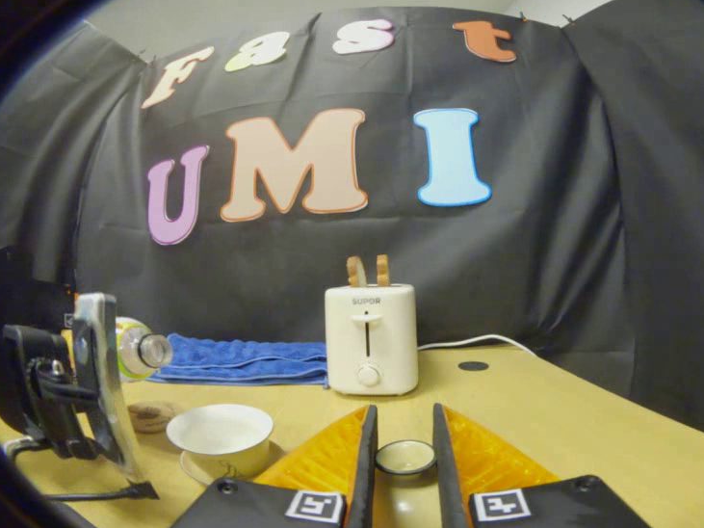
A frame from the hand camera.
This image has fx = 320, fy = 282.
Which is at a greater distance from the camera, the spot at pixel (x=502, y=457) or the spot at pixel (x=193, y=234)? the spot at pixel (x=193, y=234)
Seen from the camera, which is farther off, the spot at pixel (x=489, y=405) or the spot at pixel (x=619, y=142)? the spot at pixel (x=619, y=142)
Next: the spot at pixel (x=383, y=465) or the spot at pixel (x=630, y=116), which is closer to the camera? the spot at pixel (x=383, y=465)
